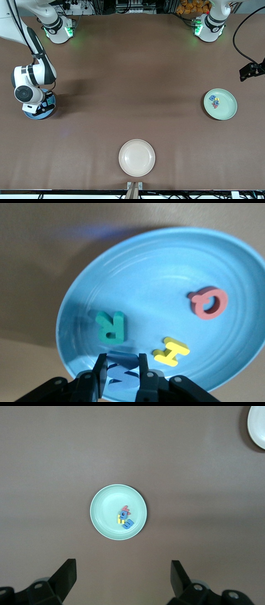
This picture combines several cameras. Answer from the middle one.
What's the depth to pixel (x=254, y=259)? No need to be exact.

0.12 metres

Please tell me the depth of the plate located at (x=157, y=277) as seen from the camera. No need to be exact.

0.14 metres

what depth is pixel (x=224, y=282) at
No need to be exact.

0.14 metres

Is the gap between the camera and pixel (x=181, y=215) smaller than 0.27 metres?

yep

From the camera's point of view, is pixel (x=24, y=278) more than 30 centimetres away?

nope

